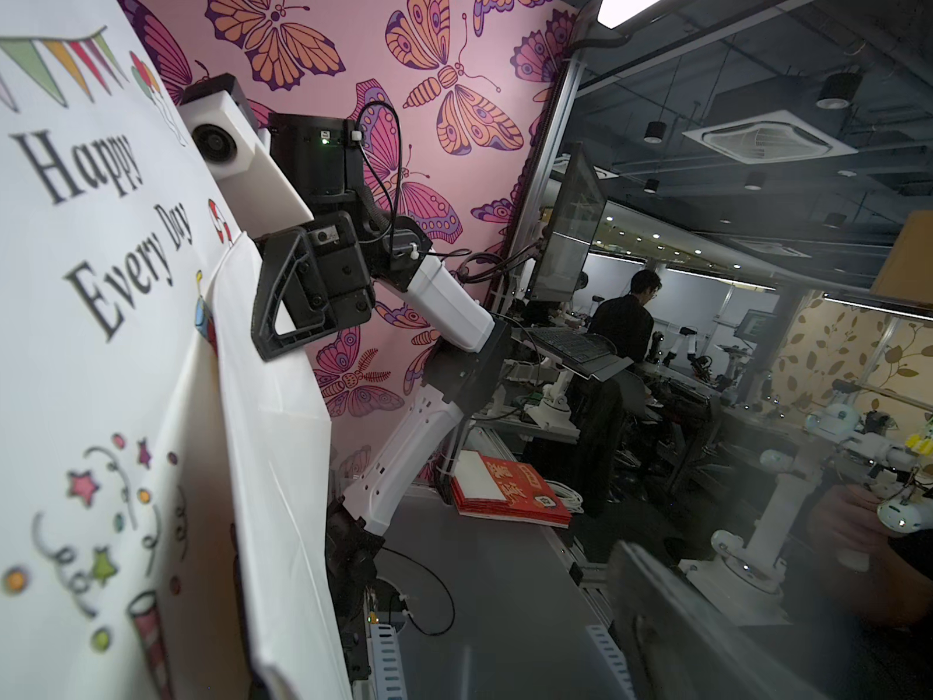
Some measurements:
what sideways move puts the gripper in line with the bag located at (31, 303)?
67 millimetres left or so.
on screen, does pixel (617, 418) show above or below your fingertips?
Pixel (617, 418) appears above the fingertips in the camera image.
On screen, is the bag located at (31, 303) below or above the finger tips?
The bag located at (31, 303) appears above the finger tips in the picture.
